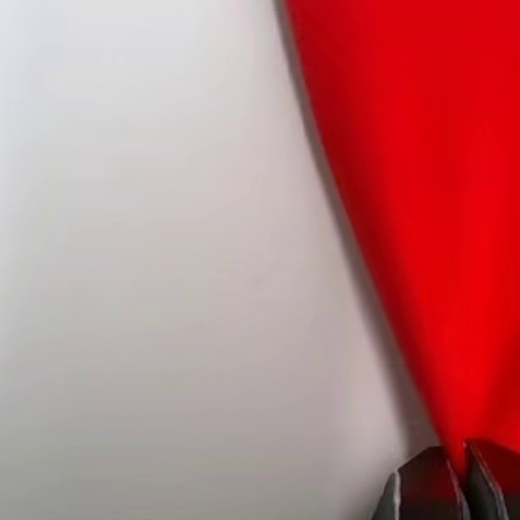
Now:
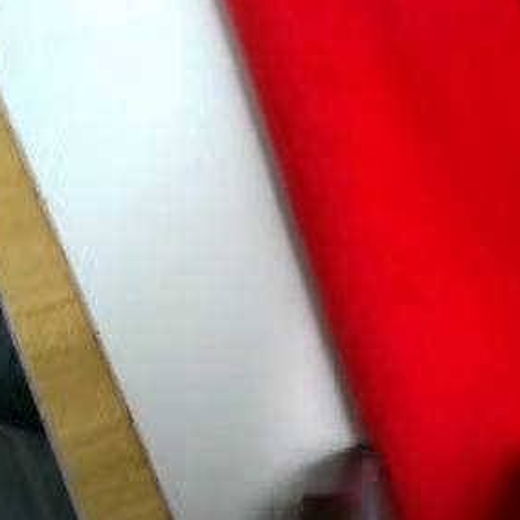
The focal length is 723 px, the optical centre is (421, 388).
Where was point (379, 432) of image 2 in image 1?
moved
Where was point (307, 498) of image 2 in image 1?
on the gripper
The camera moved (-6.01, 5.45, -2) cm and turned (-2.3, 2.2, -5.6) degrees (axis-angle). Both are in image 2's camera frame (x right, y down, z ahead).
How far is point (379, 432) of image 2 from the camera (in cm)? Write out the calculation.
Match in image 1: it moved, so can't triangulate
Depth ≈ 9.8 cm
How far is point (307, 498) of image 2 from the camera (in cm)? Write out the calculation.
Match in image 1: it moves with the camera, so can't triangulate
Depth ≈ 8.2 cm
